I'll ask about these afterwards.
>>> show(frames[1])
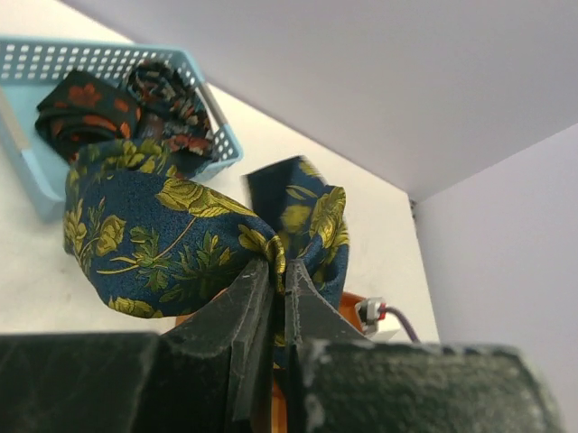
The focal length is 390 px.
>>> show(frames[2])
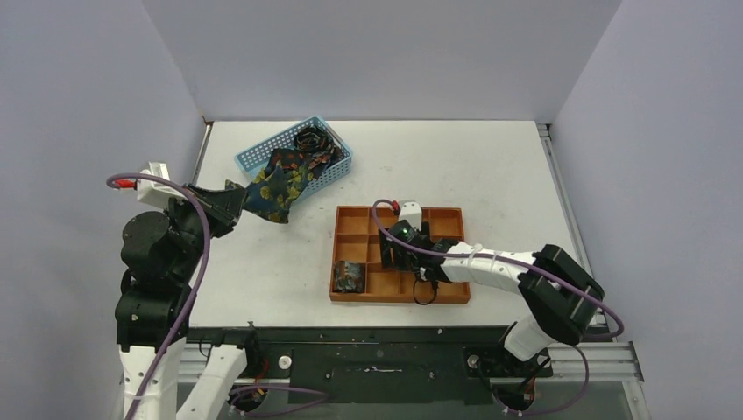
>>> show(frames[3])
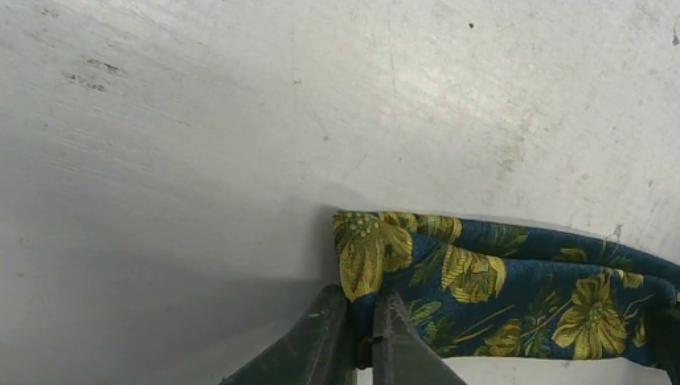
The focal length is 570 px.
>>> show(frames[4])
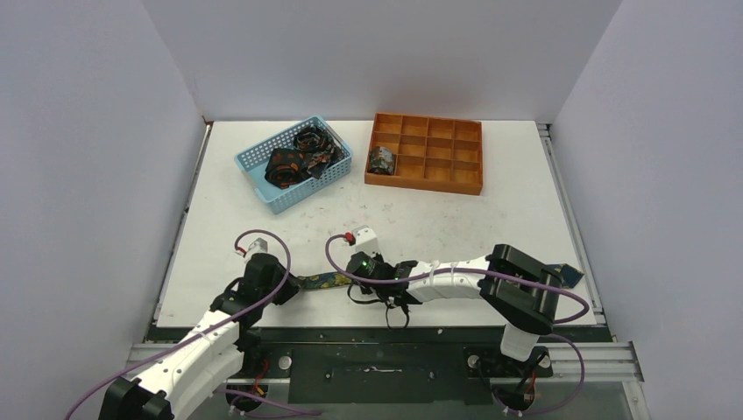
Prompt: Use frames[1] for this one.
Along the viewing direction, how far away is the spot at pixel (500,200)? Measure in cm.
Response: Roughly 97.1cm

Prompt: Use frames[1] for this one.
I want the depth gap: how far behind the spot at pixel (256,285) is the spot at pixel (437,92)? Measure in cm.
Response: Roughly 69.0cm

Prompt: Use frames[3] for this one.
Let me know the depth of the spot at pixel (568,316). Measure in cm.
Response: Roughly 19.2cm

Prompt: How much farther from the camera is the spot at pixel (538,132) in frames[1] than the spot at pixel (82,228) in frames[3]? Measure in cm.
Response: 79.1cm

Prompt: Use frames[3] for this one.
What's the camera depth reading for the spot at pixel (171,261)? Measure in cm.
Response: Roughly 13.2cm

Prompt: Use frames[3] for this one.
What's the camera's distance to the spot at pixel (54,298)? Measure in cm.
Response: Roughly 12.2cm

